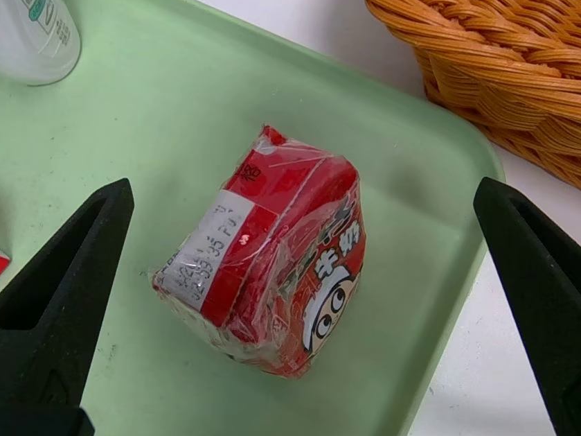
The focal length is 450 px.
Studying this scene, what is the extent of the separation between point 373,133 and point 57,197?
148 mm

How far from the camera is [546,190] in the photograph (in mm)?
209

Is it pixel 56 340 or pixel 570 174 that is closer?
pixel 56 340

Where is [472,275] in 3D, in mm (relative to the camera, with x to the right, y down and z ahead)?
(71, 22, 180)

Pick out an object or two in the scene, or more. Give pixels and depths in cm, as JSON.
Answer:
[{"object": "orange-tan basket", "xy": [564, 50], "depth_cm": 11.7}, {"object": "red drink carton", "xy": [269, 258], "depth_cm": 9.2}]

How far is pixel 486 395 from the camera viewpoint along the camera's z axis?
0.180 metres

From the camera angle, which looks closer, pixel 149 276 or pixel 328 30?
pixel 149 276

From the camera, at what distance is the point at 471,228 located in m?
0.192

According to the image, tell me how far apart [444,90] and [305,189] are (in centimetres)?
11.5

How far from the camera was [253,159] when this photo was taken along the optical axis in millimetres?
100

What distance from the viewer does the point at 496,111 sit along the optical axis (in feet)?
0.569

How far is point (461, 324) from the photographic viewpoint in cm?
18.9

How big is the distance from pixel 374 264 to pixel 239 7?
15.0 centimetres

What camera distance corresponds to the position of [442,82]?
0.178 meters

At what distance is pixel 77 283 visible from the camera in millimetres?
87

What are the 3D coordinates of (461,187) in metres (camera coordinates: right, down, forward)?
(0.075, -0.013, 0.202)

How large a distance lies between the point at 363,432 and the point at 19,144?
0.653 ft

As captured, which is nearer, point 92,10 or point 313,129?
point 313,129
